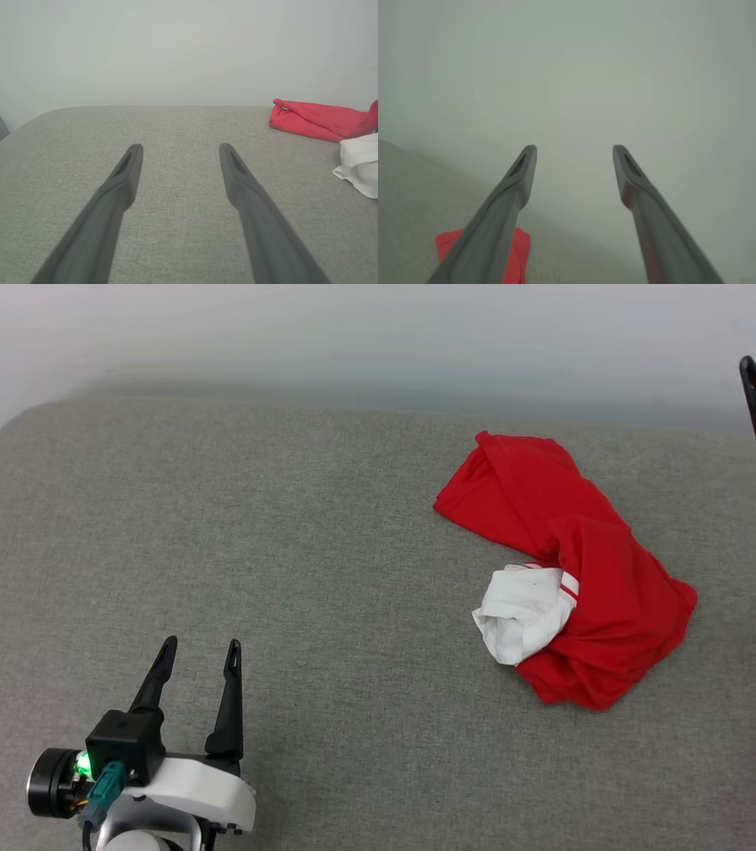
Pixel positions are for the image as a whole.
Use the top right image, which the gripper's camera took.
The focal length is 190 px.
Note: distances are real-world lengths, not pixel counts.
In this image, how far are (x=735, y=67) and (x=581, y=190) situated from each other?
17.23 inches

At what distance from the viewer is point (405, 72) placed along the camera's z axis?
2.233 ft

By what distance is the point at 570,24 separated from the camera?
43.8 centimetres

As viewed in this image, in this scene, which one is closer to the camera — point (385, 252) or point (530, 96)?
point (385, 252)

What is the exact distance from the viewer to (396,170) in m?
0.446

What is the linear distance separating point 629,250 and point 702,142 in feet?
1.126

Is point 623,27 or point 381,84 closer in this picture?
point 623,27

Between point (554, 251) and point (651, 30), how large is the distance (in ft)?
1.584

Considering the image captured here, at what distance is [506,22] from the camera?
0.493 meters

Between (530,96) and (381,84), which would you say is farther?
(381,84)

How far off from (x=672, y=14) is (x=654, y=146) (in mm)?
271

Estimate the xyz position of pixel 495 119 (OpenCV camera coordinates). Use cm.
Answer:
(-21.5, -6.7, 57.9)

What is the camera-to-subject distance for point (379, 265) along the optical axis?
0.259 metres

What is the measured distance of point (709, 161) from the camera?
1.312ft

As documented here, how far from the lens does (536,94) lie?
511 millimetres

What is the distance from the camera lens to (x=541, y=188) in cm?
57.7

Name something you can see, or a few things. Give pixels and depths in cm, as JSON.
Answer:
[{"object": "garment", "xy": [521, 246], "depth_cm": 34.1}]

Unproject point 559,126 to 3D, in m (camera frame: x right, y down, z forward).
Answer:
(-0.021, -0.040, 0.508)
